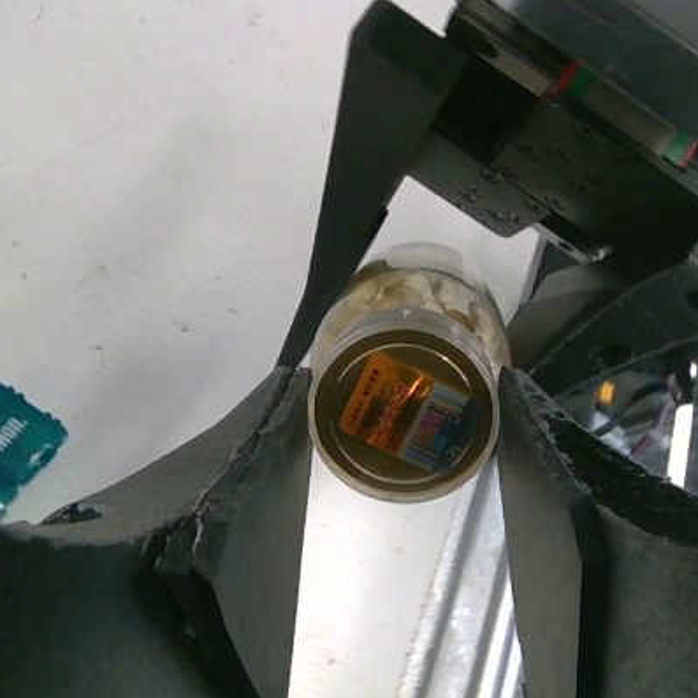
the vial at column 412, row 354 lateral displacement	1 millimetre to the right
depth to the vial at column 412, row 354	137 millimetres
